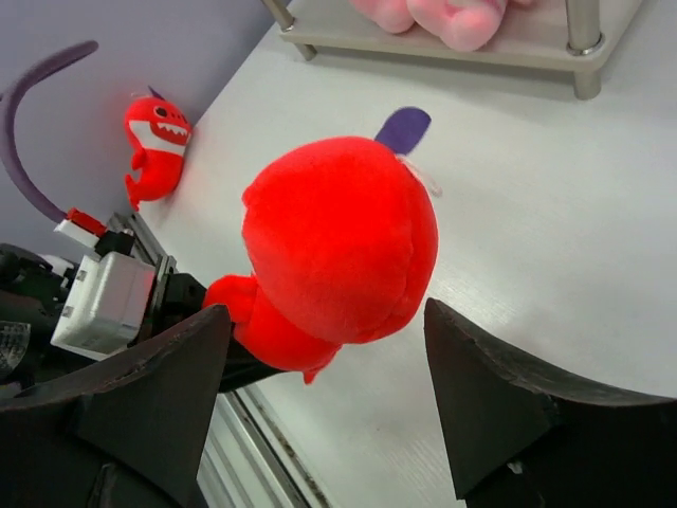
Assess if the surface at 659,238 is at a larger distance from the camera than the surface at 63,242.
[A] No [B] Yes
A
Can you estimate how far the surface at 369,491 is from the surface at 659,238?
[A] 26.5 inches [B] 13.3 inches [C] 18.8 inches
B
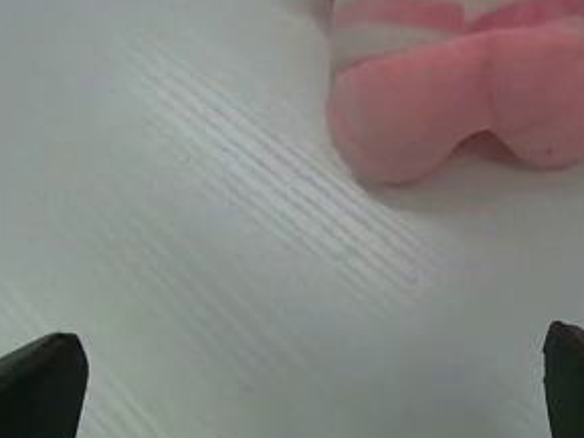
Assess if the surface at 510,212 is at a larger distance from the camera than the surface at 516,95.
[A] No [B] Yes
B
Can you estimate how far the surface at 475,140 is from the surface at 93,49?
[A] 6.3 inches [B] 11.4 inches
A
